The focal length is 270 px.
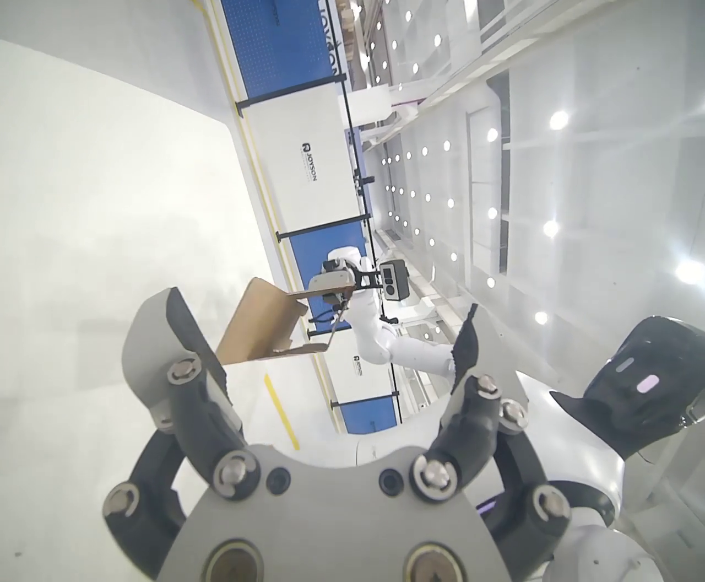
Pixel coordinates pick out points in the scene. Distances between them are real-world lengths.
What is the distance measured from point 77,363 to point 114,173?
0.723ft

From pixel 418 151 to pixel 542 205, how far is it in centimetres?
394.3

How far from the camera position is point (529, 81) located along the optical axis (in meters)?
3.975

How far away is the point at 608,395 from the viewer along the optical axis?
454mm

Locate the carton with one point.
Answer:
(259, 325)

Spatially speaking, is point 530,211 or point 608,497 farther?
point 530,211

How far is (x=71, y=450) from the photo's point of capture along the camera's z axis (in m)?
0.195

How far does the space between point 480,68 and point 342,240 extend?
3936mm

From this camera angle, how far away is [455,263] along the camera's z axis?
7120mm

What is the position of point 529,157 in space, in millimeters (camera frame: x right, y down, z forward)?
(3363, -2424, 4406)

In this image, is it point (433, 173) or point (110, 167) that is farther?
point (433, 173)

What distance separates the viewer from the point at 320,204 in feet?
10.435

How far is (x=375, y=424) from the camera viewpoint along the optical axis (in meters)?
4.302

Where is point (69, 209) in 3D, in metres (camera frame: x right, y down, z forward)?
(-0.254, -0.083, 0.233)

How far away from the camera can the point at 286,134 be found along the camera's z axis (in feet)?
9.425

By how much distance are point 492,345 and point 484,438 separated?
4.3 centimetres

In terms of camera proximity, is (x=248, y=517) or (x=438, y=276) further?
(x=438, y=276)

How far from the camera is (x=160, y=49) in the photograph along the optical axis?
147.7 cm
